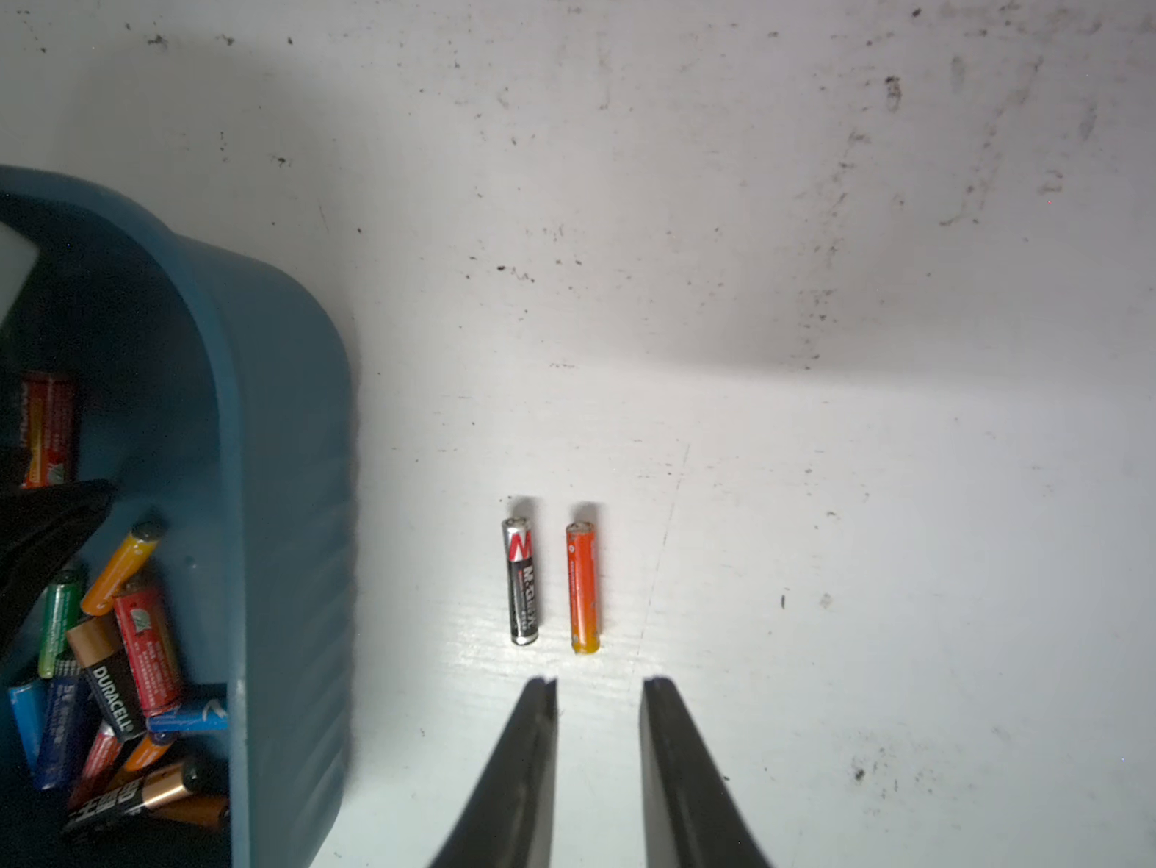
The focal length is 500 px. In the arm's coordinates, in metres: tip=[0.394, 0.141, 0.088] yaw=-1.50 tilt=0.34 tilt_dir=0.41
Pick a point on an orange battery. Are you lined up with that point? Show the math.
Orange battery: at (578, 532)
Going straight down, the gripper lands at: (615, 545)
Gap right in the image ~ -0.013 m
Gap up in the image ~ 0.006 m
Image right, in the arm's axes = (cos(yaw), sin(yaw)) = (cos(-1.50), sin(-1.50)) = (0.071, -0.997)
Image up, in the arm's axes = (-sin(yaw), cos(yaw)) = (0.997, 0.071)
Move = gap right * image right + gap up * image up = -0.013 * (0.071, -0.997) + 0.006 * (0.997, 0.071) = (0.005, 0.013) m
New position = tip + move = (0.394, 0.141) + (0.005, 0.013) = (0.399, 0.154) m
Distance to move = sqrt(0.005**2 + 0.013**2) = 0.014 m
Lined up (within 0.02 m)? 0.014 < 0.02, so yes
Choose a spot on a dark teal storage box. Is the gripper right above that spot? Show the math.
Dark teal storage box: at (250, 342)
Going straight down, the gripper lands at: (615, 545)
Gap right in the image ~ -0.091 m
Gap up in the image ~ 0.065 m
Image right, in the arm's axes = (cos(yaw), sin(yaw)) = (cos(-1.50), sin(-1.50)) = (0.071, -0.997)
Image up, in the arm's axes = (-sin(yaw), cos(yaw)) = (0.997, 0.071)
Move = gap right * image right + gap up * image up = -0.091 * (0.071, -0.997) + 0.065 * (0.997, 0.071) = (0.058, 0.095) m
New position = tip + move = (0.394, 0.141) + (0.058, 0.095) = (0.452, 0.236) m
Distance to move = sqrt(0.058**2 + 0.095**2) = 0.111 m
Lined up (within 0.02 m)? 0.111 >= 0.02, so no
